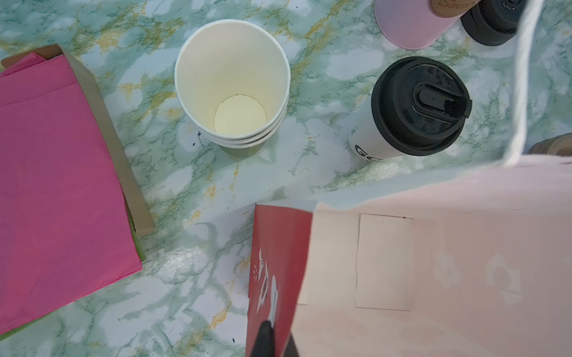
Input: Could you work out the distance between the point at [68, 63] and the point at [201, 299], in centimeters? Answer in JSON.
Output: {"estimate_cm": 28.7}
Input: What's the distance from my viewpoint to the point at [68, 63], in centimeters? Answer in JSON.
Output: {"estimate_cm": 27.1}
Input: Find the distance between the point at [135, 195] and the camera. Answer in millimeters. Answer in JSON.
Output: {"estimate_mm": 294}
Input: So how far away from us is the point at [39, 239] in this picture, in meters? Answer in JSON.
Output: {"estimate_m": 0.242}
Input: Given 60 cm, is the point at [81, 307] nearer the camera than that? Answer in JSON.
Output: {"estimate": true}
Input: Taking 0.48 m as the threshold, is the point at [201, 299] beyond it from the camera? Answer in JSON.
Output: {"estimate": false}
